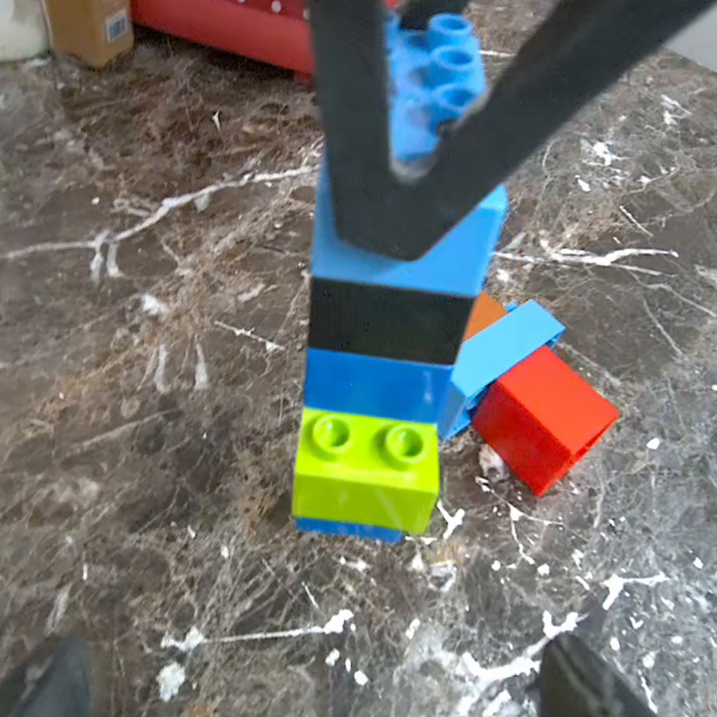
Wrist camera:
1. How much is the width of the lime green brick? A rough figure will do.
approx. 3 centimeters
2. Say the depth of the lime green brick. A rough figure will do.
approx. 13 centimeters
